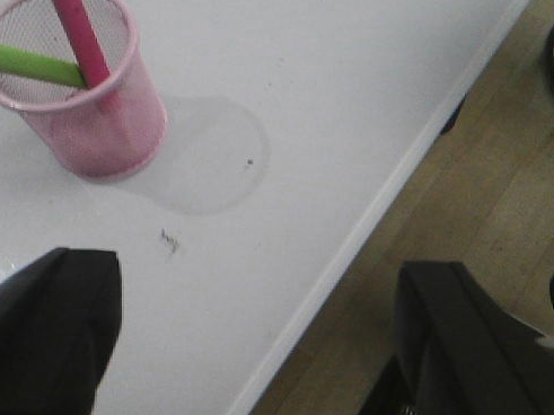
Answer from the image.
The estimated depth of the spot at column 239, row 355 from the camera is 33.1 cm.
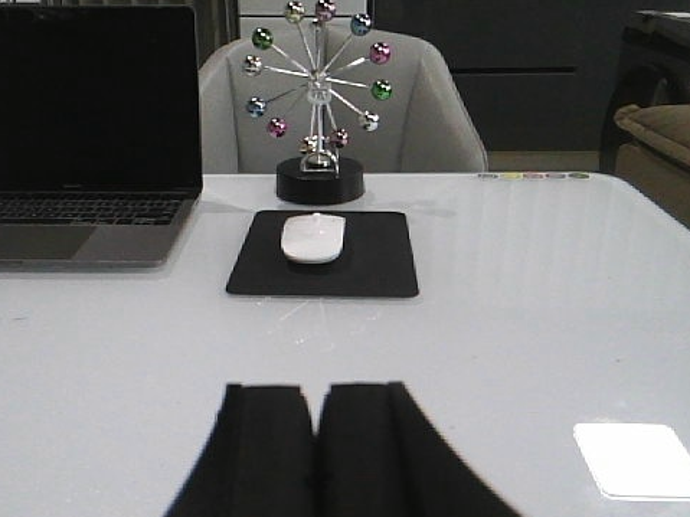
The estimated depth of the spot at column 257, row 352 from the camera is 51.0 cm.
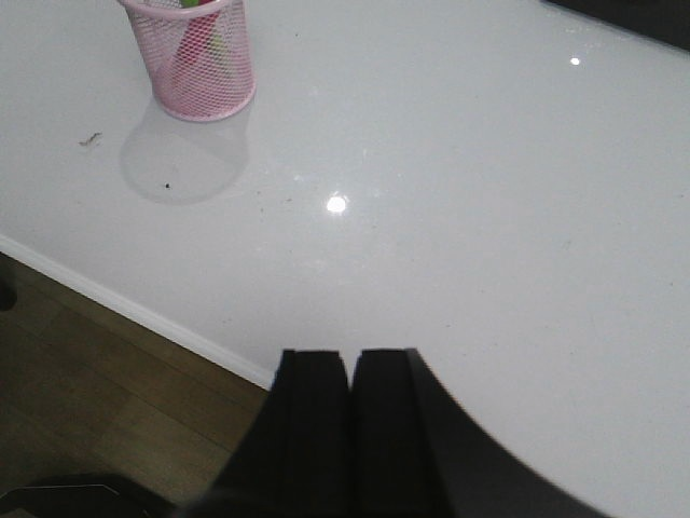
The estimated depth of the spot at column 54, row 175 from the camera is 39.1 cm.
